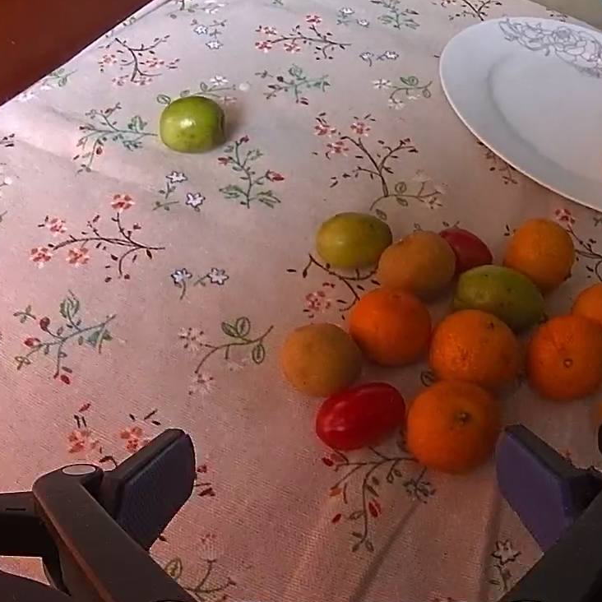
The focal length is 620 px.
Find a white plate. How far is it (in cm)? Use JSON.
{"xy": [552, 94], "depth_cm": 35.8}
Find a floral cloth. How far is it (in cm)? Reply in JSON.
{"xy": [62, 291], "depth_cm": 23.2}
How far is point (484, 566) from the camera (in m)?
0.182
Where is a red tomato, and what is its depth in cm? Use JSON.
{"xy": [355, 418], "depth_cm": 19.7}
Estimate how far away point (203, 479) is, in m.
0.192
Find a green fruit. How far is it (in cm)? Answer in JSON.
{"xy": [502, 291], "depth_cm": 23.0}
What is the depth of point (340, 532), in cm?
18.5
